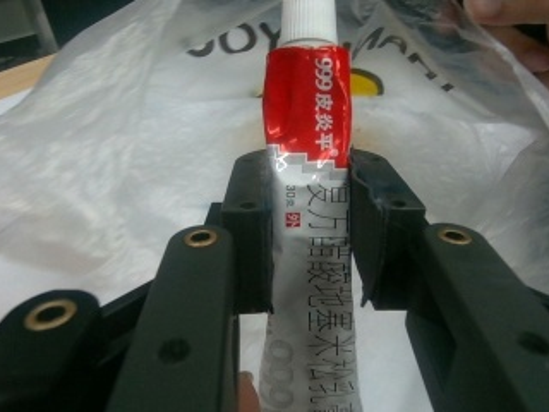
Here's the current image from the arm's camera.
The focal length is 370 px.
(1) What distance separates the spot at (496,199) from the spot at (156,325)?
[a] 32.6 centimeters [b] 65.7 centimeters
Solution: a
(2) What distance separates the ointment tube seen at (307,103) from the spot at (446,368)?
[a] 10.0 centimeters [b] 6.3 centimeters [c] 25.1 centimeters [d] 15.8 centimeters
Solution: b
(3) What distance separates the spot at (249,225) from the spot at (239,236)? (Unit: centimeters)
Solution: 0.3 centimeters
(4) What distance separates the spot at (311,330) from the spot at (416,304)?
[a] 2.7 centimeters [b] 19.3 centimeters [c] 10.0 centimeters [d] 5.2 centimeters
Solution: a
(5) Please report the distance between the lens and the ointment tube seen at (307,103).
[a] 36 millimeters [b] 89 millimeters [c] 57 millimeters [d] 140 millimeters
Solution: b
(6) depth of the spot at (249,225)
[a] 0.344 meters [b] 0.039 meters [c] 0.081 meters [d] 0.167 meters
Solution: c
